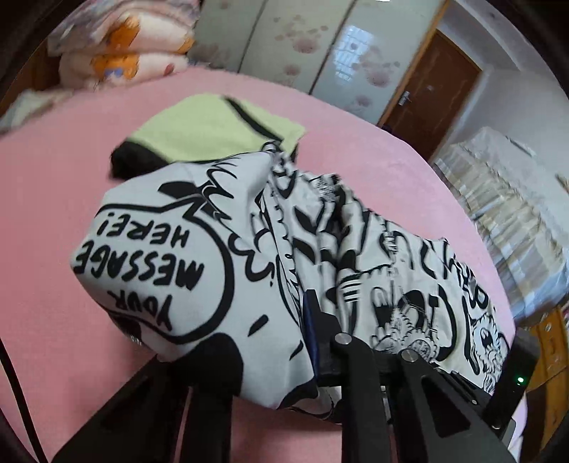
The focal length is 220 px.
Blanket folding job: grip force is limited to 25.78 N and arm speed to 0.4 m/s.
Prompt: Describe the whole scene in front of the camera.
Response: The view is of a bedroom, with a black and white patterned blanket bunched up on a pink bed in front of the black gripper. A light green and black cloth item lies behind the blanket, and more patterned bedding is stacked at the upper left. In the background are pale cabinet panels, a brown door and a cloth-draped object on the right.

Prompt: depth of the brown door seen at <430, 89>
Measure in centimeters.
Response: 174.2 cm

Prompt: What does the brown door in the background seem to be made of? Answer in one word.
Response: Wood

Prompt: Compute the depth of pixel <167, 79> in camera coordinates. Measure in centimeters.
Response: 64.6 cm

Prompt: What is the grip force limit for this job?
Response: The grip force limit is 25.78 N.

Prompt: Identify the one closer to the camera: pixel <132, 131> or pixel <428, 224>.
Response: Pixel <132, 131>

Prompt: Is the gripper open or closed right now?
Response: It can't be told for certain, because bunched fabric hides part of the jaws.

